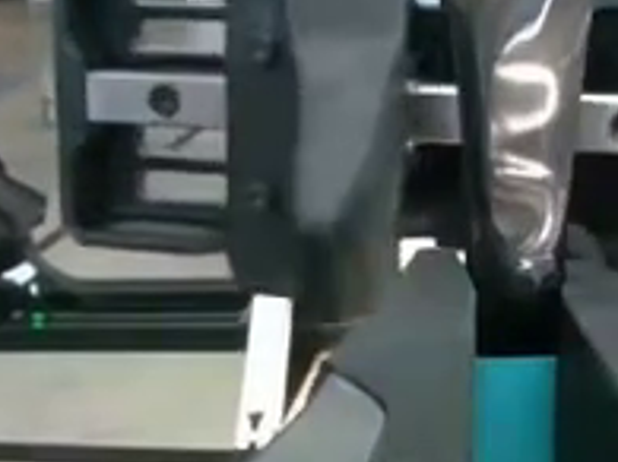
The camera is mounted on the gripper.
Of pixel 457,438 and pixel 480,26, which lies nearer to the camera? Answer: Between pixel 457,438 and pixel 480,26, the one that comes first in depth is pixel 457,438.
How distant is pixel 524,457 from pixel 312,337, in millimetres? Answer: The real-world distance between pixel 312,337 and pixel 524,457 is approximately 574 millimetres.
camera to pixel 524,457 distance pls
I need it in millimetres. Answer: The camera sees pixel 524,457 at a depth of 93 millimetres.
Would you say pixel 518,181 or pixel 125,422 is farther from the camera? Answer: For pixel 518,181 versus pixel 125,422, the deeper object is pixel 125,422.
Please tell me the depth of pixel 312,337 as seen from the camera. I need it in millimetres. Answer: Pixel 312,337 is at a depth of 665 millimetres.
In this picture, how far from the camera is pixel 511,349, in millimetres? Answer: Pixel 511,349 appears at a camera distance of 93 millimetres.
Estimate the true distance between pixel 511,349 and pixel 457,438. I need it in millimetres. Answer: The direct distance between pixel 511,349 and pixel 457,438 works out to 27 millimetres.
